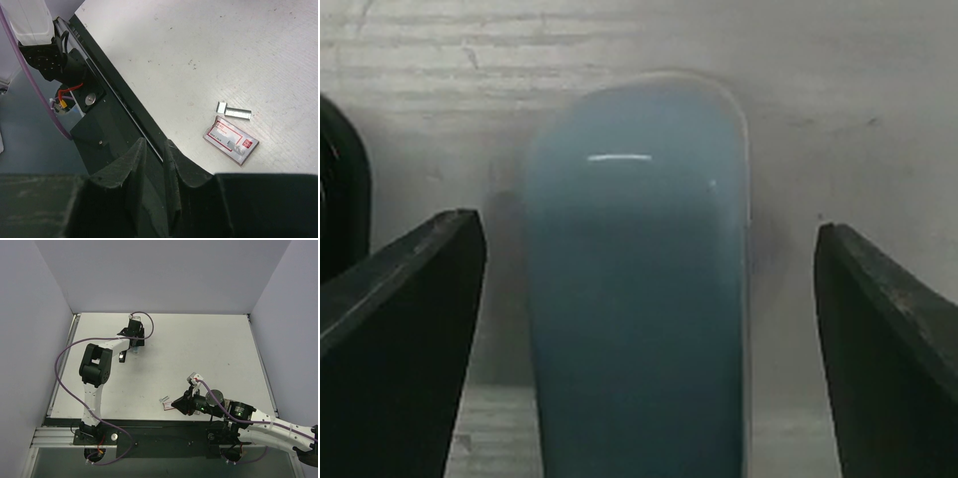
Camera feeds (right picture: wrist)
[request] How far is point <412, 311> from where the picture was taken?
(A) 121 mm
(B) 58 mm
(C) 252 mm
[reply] (A)
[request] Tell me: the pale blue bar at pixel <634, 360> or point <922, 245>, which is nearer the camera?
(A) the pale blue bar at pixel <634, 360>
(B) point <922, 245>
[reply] (A)
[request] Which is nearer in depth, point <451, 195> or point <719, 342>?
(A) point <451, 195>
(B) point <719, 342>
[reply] (B)
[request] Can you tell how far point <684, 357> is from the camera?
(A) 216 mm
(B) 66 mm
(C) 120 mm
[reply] (C)
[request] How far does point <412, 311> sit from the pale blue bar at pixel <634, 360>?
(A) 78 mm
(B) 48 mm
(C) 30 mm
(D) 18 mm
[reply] (C)
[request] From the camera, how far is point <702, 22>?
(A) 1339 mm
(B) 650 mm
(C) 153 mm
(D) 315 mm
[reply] (C)
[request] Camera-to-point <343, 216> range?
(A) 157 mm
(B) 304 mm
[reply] (A)
